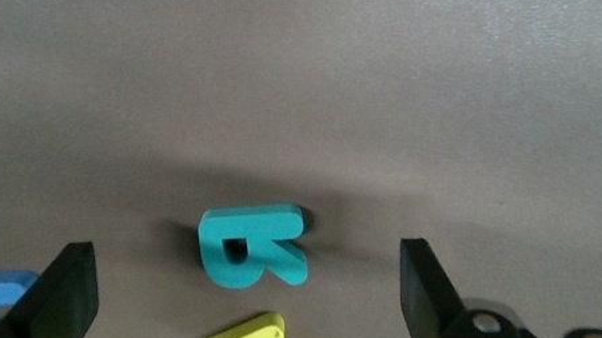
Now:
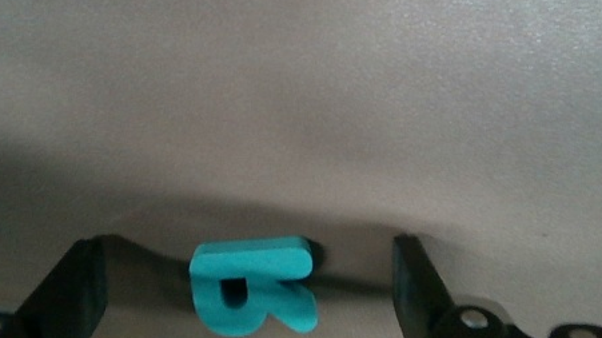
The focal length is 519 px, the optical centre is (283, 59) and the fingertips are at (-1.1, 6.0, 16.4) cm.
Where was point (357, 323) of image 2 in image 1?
[341, 278]
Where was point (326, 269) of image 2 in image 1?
[315, 231]
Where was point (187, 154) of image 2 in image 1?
[195, 132]
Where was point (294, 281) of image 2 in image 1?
[287, 241]
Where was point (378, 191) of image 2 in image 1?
[360, 165]
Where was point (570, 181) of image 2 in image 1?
[523, 156]
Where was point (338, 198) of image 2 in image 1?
[325, 170]
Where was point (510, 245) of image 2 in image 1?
[473, 212]
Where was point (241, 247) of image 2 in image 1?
[242, 211]
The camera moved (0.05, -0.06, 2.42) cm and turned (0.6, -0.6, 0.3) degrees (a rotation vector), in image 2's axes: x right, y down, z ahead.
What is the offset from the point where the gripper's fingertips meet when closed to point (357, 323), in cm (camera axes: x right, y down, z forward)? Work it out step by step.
Same point in image 1: (341, 278)
Lens distortion: small
Without the rotation = (341, 278) rotated by (-0.6, 0.6, -0.3) degrees = (348, 284)
Disparity in y = 284 - 323 = -39 px
Pixels from centre = 284 - 59 = 225 px
Depth = (focal length * move down - pixels from centre * move ahead) / disparity = (519 * (-0.06) - 225 * 2.42) / (-39) = (-31.14 - 544.5) / (-39) = -575.64 / (-39) = 14.8 cm
Right of the camera = (x - centre x) * depth / focal length = (357 - 283) * 14.8 / 519 = 2.1 cm
Down from the camera = (y - centre y) * depth / focal length = (323 - 59) * 14.8 / 519 = 7.5 cm
From the fingertips = (right, down, depth) - fingertips = (2.1, 7.5, 14.8) - (-1.1, 6.0, 16.4) = (3.2, 1.5, -1.6) cm
Between the fingers? maybe
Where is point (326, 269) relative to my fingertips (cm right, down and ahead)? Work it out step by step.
Same point in image 1: (315, 231)
Lens distortion: small
Without the rotation = (315, 231) rotated by (-0.6, 0.6, -0.3) degrees = (322, 237)
Disparity in y = 237 - 269 = -32 px
Pixels from centre = 237 - 59 = 178 px
Depth = (focal length * move down - pixels from centre * move ahead) / disparity = (519 * (-0.06) - 178 * 2.42) / (-32) = (-31.14 - 430.76) / (-32) = -461.9 / (-32) = 14.4 cm
Right of the camera = (x - centre x) * depth / focal length = (326 - 283) * 14.4 / 519 = 1.2 cm
Down from the camera = (y - centre y) * depth / focal length = (269 - 59) * 14.4 / 519 = 5.8 cm
From the fingertips = (right, down, depth) - fingertips = (1.2, 5.8, 14.4) - (-1.1, 6.0, 16.4) = (2.3, -0.2, -2.0) cm
Between the fingers? maybe
